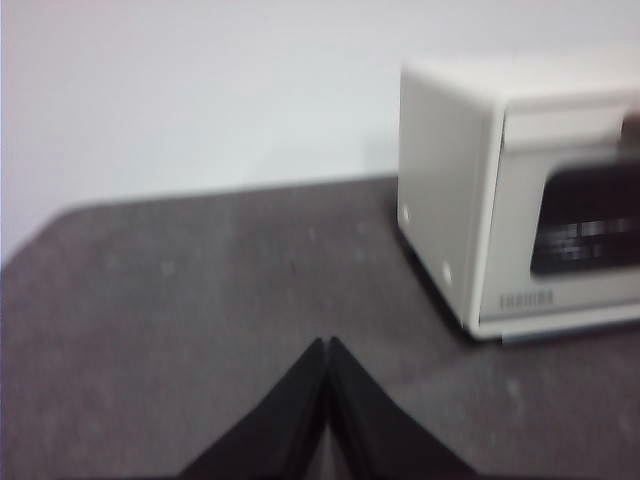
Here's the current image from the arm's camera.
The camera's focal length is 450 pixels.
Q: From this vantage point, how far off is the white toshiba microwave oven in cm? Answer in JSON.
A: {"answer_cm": 28.5}
